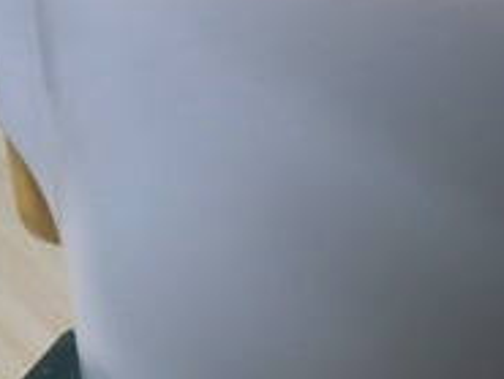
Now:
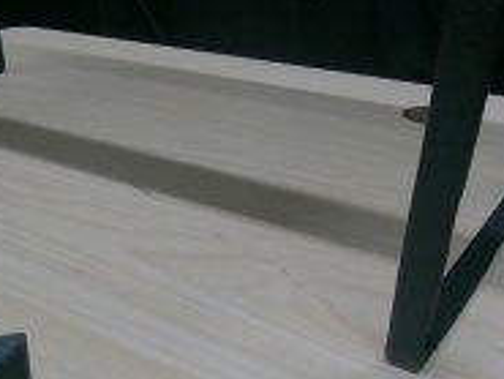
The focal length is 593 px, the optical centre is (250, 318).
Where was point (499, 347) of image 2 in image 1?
out of view
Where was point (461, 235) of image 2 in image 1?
out of view
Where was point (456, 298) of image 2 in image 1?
out of view
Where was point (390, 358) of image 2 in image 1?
out of view
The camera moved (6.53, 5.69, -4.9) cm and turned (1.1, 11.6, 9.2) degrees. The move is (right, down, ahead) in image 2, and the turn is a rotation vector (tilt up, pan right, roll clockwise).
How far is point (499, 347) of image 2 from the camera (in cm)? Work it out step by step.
Match in image 1: out of view, so can't triangulate
Estimated depth ≈ 15.9 cm
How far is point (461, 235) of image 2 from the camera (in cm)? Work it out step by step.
Match in image 1: out of view, so can't triangulate
Estimated depth ≈ 21.3 cm
